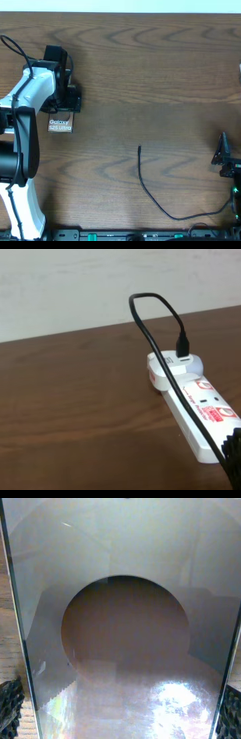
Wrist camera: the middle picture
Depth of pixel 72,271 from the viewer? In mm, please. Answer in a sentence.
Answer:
The camera sees pixel 72,271 at a depth of 543 mm.
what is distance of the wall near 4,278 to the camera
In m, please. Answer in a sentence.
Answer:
The z-distance from the camera to the wall near 4,278 is 0.524 m.
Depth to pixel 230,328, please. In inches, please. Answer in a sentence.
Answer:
Along the camera's viewing axis, pixel 230,328 is 21.6 in out.
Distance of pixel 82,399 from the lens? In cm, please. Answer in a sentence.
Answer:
The distance from the camera to pixel 82,399 is 38.7 cm.
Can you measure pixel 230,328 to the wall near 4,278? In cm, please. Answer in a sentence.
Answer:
The straight-line distance between pixel 230,328 and the wall near 4,278 is 49.4 cm.
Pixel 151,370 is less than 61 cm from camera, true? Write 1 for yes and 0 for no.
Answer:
1
